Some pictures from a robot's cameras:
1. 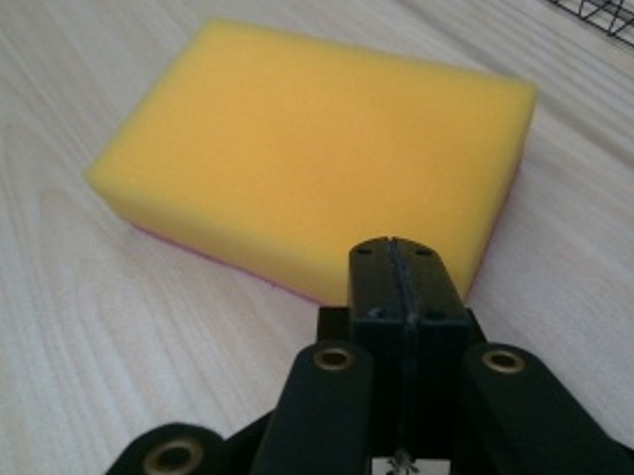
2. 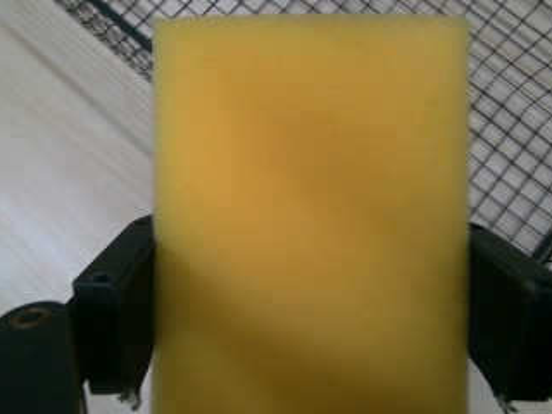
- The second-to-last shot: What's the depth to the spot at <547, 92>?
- about 16.1 centimetres
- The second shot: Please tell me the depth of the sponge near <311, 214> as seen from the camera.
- about 7.3 centimetres
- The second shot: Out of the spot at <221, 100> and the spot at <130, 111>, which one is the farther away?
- the spot at <130, 111>
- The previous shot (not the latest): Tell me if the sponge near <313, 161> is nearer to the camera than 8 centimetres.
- no
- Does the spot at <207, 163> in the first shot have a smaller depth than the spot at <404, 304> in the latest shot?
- no
